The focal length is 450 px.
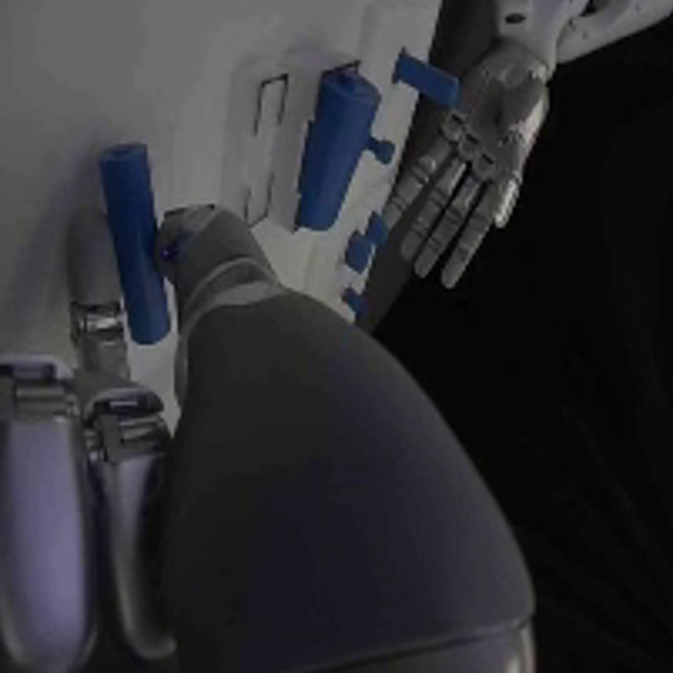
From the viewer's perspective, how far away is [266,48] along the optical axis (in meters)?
0.18

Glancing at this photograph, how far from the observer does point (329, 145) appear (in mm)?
208

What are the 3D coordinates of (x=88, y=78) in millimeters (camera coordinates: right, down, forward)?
(-67, -60, 106)

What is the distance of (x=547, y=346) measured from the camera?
93.6cm

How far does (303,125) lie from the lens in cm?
22.4

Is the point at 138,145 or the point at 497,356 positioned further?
the point at 497,356

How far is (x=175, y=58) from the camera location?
0.440ft

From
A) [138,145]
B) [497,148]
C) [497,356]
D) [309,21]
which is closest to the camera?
[138,145]

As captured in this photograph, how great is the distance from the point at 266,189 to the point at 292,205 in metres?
0.03

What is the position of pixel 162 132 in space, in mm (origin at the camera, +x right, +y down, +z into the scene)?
(-58, -57, 142)

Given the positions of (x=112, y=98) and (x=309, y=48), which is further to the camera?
(x=309, y=48)

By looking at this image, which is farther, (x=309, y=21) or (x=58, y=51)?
(x=309, y=21)

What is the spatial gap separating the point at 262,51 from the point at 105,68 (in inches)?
3.20

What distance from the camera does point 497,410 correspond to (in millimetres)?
1011

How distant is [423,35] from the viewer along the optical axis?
37.2 centimetres

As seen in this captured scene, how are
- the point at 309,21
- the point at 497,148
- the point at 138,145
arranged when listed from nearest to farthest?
the point at 138,145, the point at 309,21, the point at 497,148

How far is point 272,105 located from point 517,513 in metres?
1.03

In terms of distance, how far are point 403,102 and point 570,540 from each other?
3.106 feet

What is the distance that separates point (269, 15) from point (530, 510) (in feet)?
3.46

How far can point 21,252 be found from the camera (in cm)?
10.8

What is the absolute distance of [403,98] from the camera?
371mm

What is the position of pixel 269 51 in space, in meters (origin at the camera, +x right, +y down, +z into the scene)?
(-0.024, -0.097, 0.179)

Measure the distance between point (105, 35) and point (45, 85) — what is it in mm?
22
